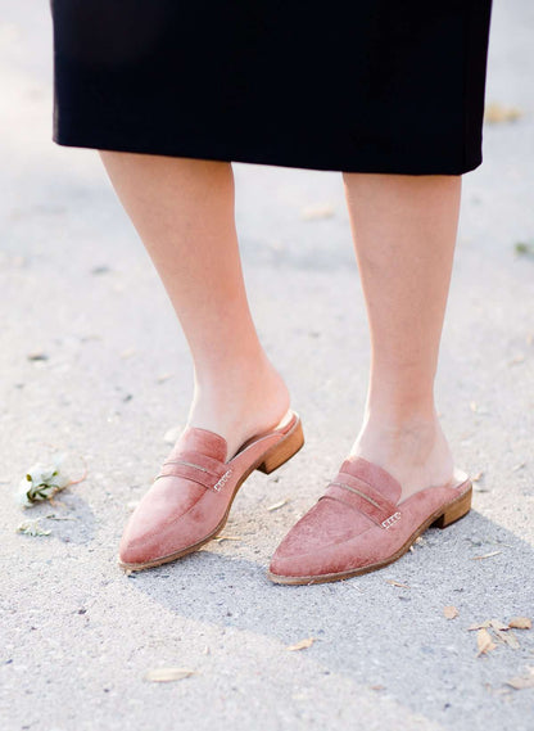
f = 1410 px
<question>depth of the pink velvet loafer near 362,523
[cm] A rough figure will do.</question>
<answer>Maybe 147 cm.</answer>
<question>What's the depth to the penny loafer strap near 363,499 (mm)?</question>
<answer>Close to 1479 mm.</answer>
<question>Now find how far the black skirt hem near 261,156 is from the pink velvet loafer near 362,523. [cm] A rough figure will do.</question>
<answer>approx 39 cm</answer>
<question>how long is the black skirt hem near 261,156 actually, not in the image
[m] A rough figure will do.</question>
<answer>It comes to about 0.41 m.</answer>
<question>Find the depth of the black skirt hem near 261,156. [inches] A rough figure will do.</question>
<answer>54 in, roughly.</answer>
